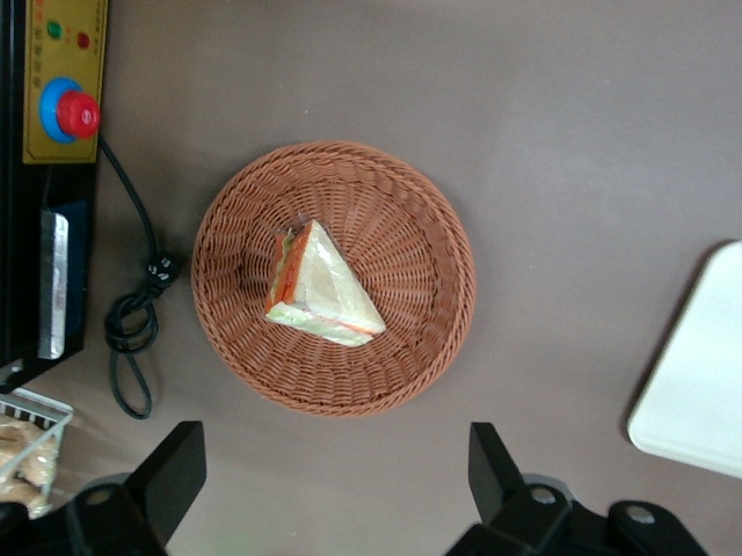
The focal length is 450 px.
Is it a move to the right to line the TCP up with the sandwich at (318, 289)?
no

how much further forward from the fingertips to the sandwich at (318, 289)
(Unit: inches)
9.9 in.

